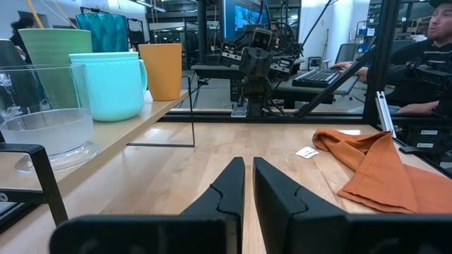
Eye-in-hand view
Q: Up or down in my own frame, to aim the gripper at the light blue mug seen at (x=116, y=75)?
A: up
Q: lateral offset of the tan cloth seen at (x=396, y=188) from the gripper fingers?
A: right 10.6 inches
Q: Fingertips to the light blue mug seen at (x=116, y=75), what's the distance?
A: 9.8 inches
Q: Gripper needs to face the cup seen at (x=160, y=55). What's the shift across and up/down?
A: left 5.0 inches, then up 1.6 inches
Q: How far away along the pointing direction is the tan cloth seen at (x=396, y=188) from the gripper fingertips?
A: 8.8 inches
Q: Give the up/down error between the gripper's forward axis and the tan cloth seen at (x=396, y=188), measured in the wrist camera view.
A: down 6.4 inches
